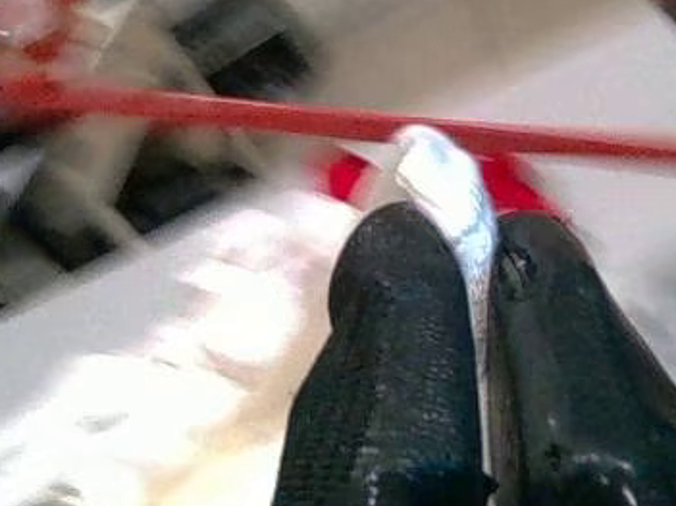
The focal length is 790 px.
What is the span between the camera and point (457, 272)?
7.6cm

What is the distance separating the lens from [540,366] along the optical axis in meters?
0.066

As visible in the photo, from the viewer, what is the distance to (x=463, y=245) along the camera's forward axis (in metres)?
0.084

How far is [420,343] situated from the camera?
0.067 m

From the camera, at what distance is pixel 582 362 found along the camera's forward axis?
0.212ft

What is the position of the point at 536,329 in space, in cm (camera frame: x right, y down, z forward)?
(1.8, 0.7, 6.9)

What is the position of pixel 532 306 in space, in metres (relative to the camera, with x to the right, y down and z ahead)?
(0.018, 0.005, 0.072)

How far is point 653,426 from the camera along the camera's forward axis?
61 millimetres

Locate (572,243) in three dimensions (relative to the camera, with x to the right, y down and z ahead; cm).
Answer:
(2.5, -0.1, 8.2)

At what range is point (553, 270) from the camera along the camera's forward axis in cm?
7.5

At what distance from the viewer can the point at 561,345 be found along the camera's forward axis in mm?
67

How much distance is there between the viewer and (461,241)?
0.084 m
